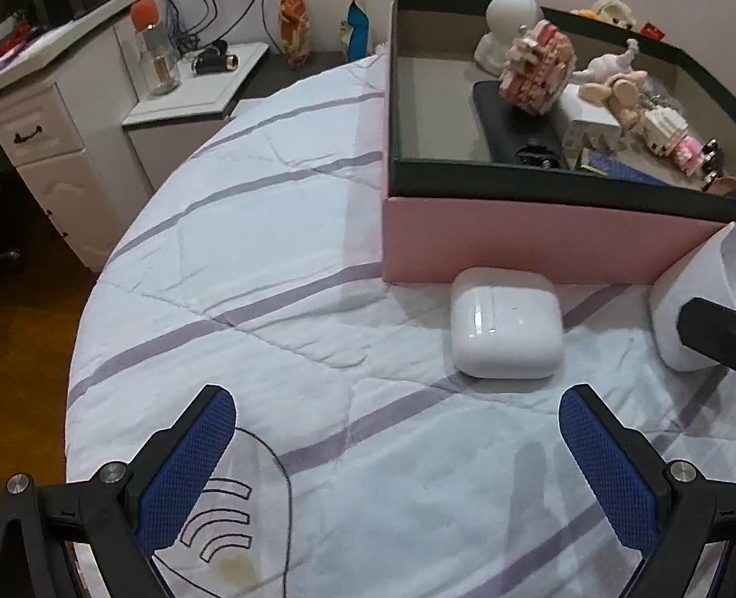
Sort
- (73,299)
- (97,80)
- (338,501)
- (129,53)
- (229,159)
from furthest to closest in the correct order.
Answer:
1. (73,299)
2. (129,53)
3. (97,80)
4. (229,159)
5. (338,501)

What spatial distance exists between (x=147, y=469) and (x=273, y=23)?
3.859ft

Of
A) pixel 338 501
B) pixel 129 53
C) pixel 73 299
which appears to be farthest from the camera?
pixel 73 299

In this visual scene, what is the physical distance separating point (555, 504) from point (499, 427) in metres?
0.035

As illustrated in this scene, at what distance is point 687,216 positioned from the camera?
0.114 metres

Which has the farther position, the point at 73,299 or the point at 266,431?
the point at 73,299

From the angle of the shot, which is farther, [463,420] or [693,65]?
[693,65]

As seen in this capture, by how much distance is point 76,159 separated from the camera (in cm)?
67.0

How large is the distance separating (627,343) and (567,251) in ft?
0.163

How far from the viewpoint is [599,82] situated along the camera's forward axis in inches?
8.17

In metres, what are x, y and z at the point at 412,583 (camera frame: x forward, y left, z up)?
(0.097, -0.012, -0.088)

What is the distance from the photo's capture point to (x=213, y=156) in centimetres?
20.7

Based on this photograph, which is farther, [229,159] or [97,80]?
[97,80]

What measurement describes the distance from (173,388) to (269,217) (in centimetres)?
8.8

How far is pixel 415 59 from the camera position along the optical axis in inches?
10.46

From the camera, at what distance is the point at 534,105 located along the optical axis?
0.183 meters

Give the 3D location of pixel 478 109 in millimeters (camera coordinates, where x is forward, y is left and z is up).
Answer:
(215, -67, 116)

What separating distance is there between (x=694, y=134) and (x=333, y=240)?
323 mm

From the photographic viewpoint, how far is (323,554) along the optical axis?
10.3 cm

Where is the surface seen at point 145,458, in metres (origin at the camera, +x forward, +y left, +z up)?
(0.074, 0.051, -0.037)

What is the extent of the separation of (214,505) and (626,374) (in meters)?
0.160

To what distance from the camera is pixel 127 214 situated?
872 millimetres

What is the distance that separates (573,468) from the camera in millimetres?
114
